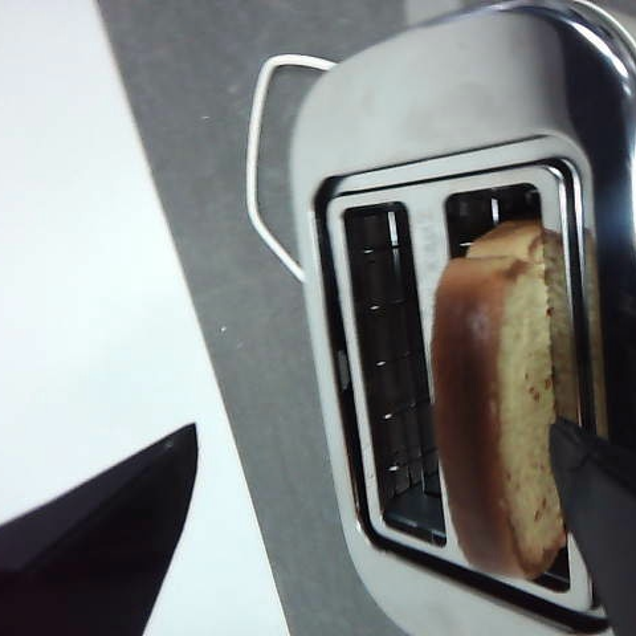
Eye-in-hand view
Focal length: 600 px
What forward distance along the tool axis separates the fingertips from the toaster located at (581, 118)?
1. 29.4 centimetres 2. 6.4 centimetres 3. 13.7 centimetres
2.
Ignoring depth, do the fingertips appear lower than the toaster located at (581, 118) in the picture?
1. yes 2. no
1.
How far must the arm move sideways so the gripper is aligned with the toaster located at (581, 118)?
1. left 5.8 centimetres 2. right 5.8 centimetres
2.
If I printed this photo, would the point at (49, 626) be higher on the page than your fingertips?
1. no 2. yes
1.
